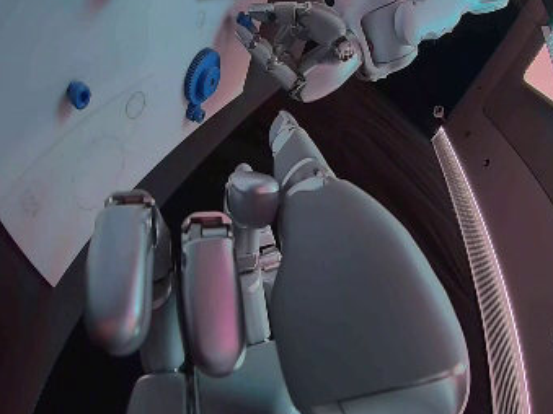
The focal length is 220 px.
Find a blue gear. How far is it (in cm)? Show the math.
Pixel: (201, 82)
Endpoints: (189, 118), (212, 48)
Size in the image = sqrt((212 - 189)^2 + (118 - 48)^2) = 74 px
Actual size ≈ 7.8 cm
Depth = focal length * actual size / size in the image = 220 * 7.8 / 74 = 23.2 cm
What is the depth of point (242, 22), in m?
0.237
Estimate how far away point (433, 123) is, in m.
3.040
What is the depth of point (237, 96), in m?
0.411
